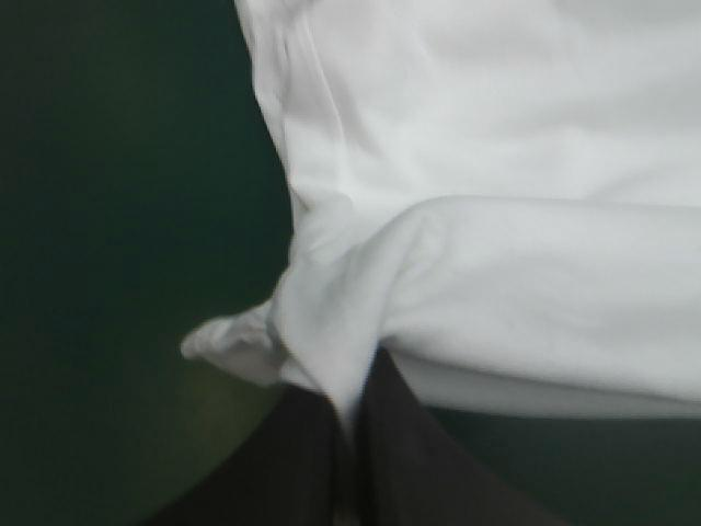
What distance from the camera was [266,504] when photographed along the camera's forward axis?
0.062 meters

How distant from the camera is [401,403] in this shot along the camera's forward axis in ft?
0.292

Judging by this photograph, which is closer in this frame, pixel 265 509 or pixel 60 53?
pixel 265 509

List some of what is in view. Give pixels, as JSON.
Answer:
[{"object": "cloth", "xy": [493, 274]}]

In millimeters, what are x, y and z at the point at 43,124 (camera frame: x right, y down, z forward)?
(-150, -56, 272)

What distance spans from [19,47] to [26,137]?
48mm

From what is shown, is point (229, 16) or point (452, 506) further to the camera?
point (229, 16)

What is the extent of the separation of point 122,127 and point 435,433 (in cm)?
23.5

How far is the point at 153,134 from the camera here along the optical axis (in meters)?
0.261

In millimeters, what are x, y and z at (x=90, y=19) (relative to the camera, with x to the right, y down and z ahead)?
(-127, -108, 272)

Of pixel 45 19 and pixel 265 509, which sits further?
pixel 45 19

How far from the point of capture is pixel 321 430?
8.1 cm

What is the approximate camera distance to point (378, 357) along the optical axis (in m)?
0.106

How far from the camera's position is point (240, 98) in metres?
0.254

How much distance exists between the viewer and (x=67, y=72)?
0.272m

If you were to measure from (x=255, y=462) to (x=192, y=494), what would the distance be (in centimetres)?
1.1

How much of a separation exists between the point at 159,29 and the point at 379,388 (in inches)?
9.20

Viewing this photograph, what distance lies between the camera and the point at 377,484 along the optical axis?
0.069m
